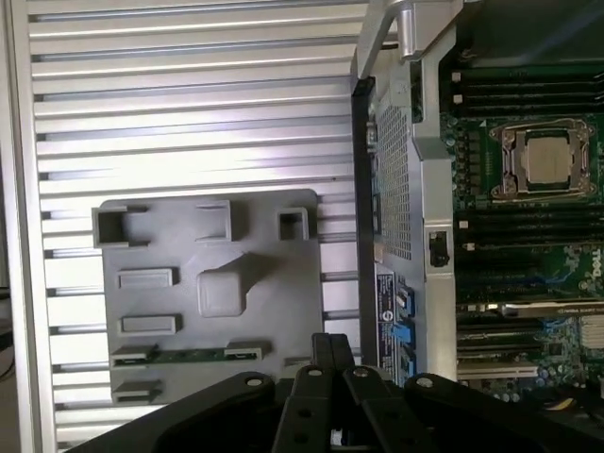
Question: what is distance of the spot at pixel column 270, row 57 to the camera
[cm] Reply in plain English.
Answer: The spot at pixel column 270, row 57 appears at a camera distance of 37.3 centimetres.

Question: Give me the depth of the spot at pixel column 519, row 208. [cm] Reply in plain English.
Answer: From the lens, the spot at pixel column 519, row 208 is about 35.2 centimetres away.

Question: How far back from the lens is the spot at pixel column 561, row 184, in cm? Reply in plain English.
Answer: From where the picture was taken, the spot at pixel column 561, row 184 is about 34.8 centimetres away.

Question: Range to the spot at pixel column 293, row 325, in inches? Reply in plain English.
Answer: The depth of the spot at pixel column 293, row 325 is 14.7 inches.

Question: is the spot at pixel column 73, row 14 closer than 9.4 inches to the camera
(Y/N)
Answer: N

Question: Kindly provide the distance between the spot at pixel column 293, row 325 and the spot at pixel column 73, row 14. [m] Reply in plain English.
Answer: Taking depth into account, the spot at pixel column 293, row 325 and the spot at pixel column 73, row 14 are 0.390 metres apart.

